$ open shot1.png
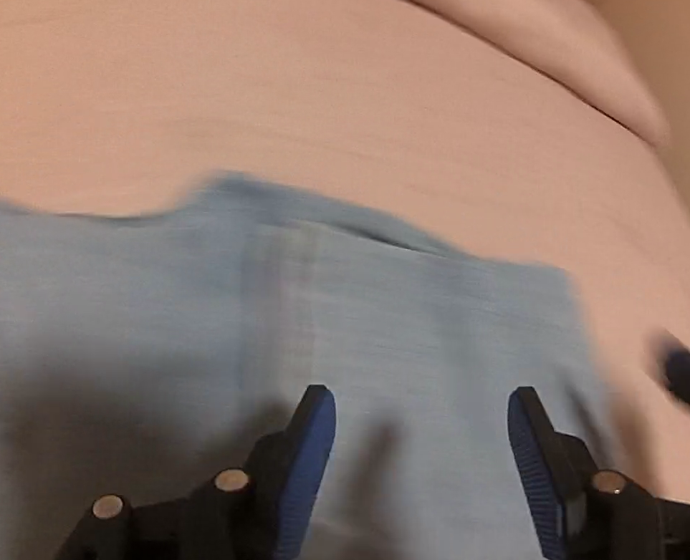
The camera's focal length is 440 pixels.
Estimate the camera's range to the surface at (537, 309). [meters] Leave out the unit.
0.297
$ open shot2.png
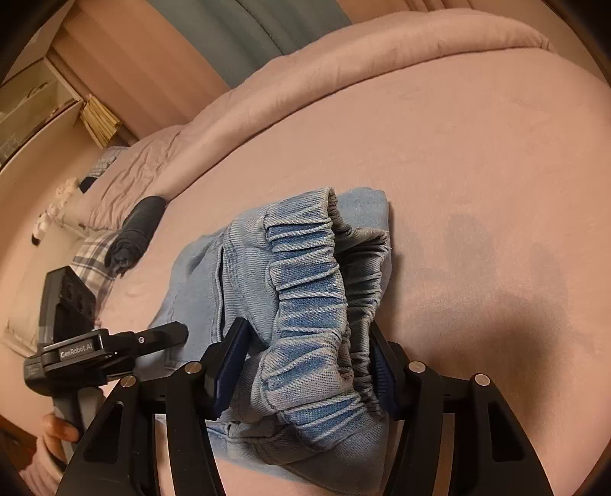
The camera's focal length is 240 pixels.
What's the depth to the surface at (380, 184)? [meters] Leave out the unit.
0.173
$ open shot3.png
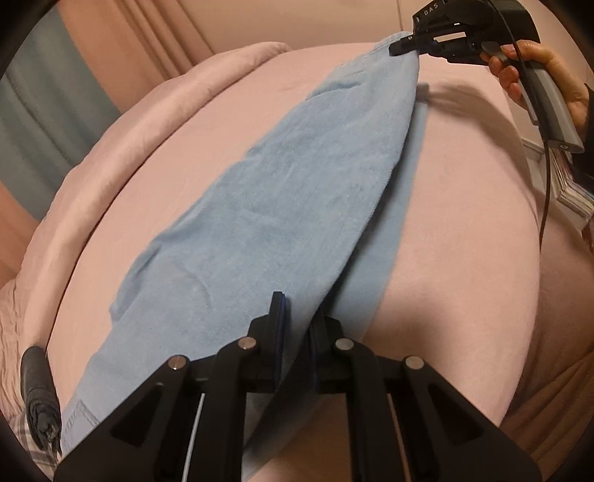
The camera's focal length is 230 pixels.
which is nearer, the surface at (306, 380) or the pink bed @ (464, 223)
surface at (306, 380)
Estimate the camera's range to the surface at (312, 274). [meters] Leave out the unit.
0.132
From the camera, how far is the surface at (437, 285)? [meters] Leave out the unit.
0.117
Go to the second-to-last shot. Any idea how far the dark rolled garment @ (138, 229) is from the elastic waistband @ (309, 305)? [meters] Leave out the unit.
0.549
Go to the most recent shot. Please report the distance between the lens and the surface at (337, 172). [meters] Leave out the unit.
0.170
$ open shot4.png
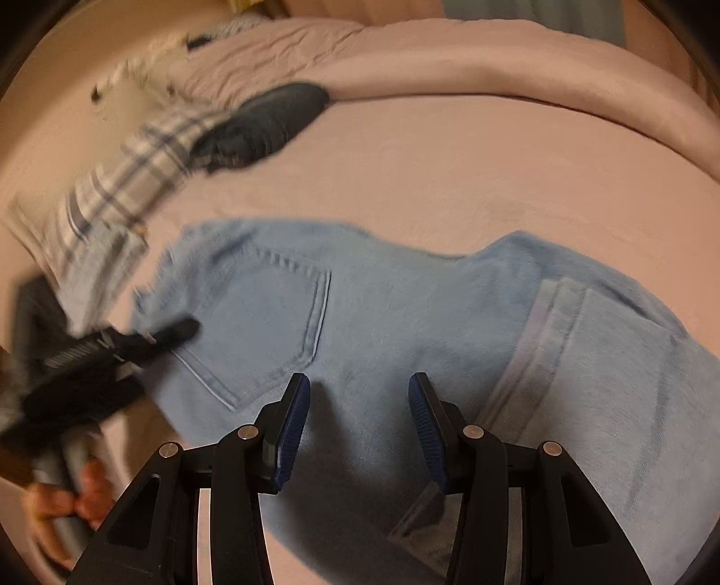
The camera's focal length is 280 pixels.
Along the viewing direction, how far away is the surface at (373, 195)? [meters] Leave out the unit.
0.224
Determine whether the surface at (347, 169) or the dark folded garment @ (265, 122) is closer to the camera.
surface at (347, 169)
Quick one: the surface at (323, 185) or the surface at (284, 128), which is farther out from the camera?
surface at (284, 128)
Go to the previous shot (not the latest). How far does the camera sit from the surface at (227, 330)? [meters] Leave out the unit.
0.134
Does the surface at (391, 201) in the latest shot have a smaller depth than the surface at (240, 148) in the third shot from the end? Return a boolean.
true
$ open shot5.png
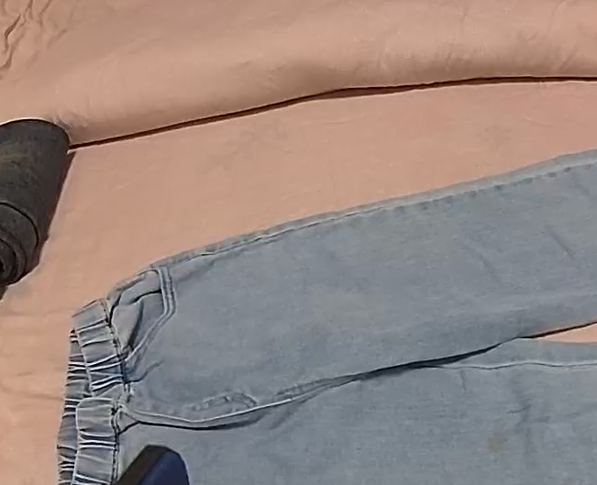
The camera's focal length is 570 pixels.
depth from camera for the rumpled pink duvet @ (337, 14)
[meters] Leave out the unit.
0.552
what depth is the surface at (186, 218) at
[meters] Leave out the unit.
0.484
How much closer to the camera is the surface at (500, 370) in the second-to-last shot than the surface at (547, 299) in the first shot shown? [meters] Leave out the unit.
0.192
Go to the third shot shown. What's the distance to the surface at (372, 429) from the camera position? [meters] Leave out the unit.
0.039
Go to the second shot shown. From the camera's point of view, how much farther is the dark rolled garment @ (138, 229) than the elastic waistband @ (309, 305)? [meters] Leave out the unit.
0.373
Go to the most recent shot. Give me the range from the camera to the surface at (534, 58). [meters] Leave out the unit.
0.527
